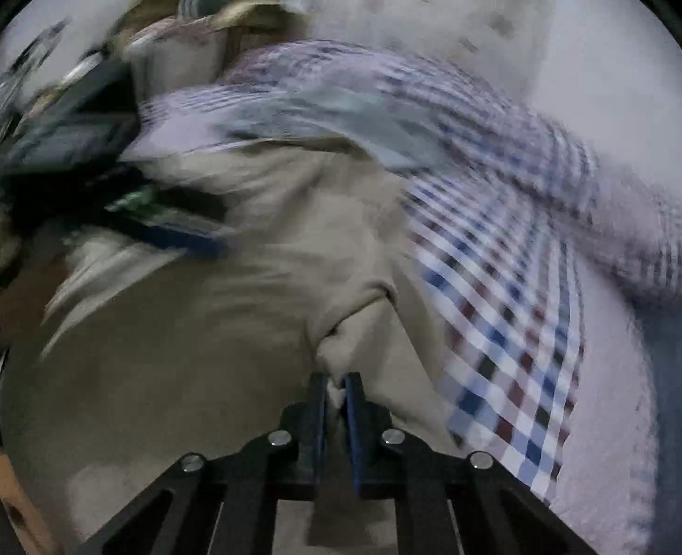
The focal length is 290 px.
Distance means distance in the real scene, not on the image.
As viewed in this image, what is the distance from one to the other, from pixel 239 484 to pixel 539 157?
934mm

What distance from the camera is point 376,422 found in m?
0.09

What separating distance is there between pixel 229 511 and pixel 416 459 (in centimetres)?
5.1

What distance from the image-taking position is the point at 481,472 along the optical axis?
0.186 ft

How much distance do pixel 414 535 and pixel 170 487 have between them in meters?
0.06

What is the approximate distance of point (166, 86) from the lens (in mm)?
1030

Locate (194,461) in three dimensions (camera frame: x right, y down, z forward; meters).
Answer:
(-0.040, 0.049, 0.059)

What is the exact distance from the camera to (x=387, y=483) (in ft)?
0.20

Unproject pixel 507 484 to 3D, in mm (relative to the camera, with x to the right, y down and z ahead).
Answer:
(45, 53, 51)

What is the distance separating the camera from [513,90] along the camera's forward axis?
0.88 m

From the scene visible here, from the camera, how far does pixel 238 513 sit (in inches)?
1.75

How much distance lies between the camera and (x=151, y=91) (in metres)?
0.99

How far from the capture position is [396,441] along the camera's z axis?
7.3cm

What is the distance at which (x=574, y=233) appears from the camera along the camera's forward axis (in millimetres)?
590

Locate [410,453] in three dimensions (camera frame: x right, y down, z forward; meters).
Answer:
(0.020, 0.049, 0.068)
